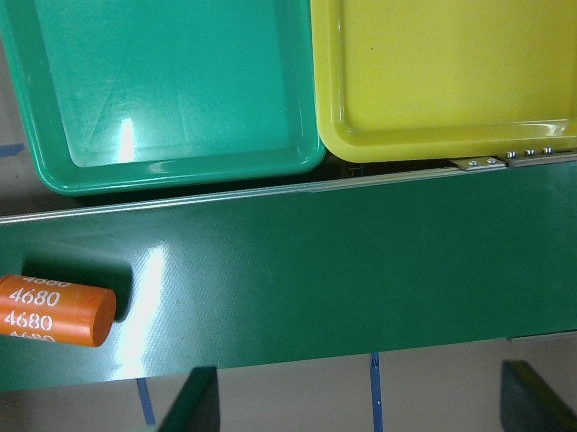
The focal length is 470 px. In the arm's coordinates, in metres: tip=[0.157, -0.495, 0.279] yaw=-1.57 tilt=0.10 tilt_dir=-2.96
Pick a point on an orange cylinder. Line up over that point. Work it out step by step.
Orange cylinder: pixel (45, 310)
Spot straight below the gripper: (332, 223)
Gap right in the picture ≈ -0.219 m
Gap up in the picture ≈ -0.055 m
Picture right, in the arm's axes = (cos(yaw), sin(yaw)) = (cos(-1.57), sin(-1.57)) = (0.001, -1.000)
Picture up, in the arm's axes = (-sin(yaw), cos(yaw)) = (1.000, 0.001)
Move = gap right × picture right + gap up × picture up = -0.219 × (0.001, -1.000) + (-0.055) × (1.000, 0.001) = (-0.055, 0.219) m
Goal = tip + move = (0.157, -0.495) + (-0.055, 0.219) = (0.102, -0.276) m
Length of the move = √((-0.055)² + 0.219²) = 0.226 m
Lined up to begin with (within 0.02 m)? 0.226 ≥ 0.02, so no
